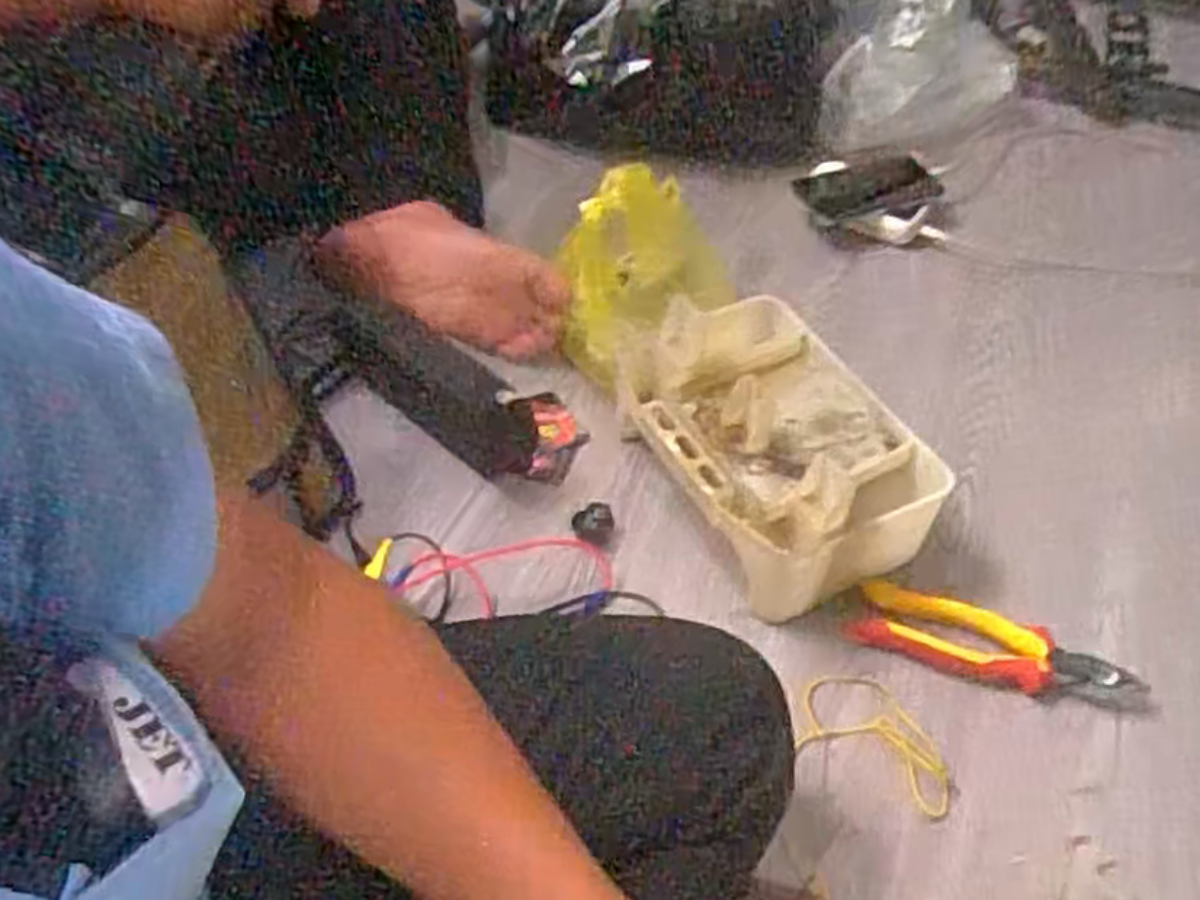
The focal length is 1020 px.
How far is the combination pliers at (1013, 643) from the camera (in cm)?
71.8
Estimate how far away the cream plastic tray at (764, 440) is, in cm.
79.1
